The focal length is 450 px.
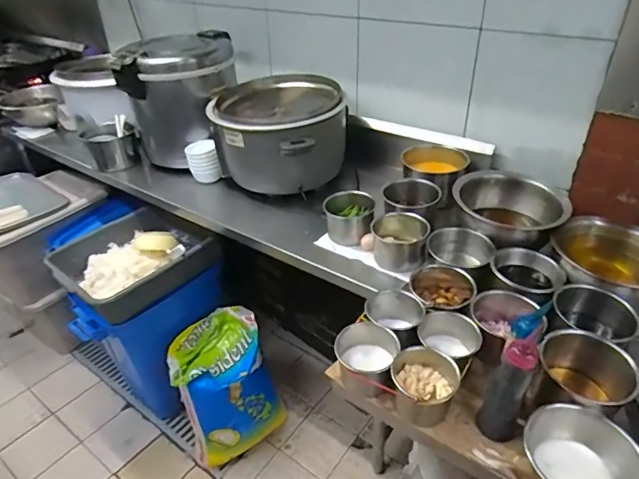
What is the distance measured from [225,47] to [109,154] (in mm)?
563

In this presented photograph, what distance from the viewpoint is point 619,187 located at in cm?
118.6

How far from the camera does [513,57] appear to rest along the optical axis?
1163mm

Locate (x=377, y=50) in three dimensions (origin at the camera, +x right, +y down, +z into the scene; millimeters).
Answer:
(178, -576, 1359)

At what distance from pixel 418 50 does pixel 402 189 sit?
0.46 m

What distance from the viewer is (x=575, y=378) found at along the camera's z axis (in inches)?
33.20

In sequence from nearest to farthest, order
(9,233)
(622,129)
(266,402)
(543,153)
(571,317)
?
(571,317)
(622,129)
(543,153)
(266,402)
(9,233)

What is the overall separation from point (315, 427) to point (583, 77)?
1.39 meters

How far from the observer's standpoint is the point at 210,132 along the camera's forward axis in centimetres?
145.8

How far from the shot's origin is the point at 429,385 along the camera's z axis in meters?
0.82

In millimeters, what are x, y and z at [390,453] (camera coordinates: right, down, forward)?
(240, 728, 1516)

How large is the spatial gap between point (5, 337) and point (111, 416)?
84.9 centimetres

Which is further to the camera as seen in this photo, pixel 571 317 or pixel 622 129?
pixel 622 129

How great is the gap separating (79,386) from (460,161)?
5.526 ft

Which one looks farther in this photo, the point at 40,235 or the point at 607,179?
the point at 40,235

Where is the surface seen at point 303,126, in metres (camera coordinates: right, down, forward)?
(-0.044, -0.319, 1.262)

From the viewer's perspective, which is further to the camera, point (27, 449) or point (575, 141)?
point (27, 449)

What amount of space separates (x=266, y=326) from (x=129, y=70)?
3.681 ft

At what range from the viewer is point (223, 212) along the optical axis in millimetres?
1487

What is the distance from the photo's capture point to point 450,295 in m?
1.02

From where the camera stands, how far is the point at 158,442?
5.303ft

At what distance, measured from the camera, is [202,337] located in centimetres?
147.7

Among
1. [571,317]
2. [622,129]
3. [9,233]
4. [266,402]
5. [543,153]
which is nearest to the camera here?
[571,317]
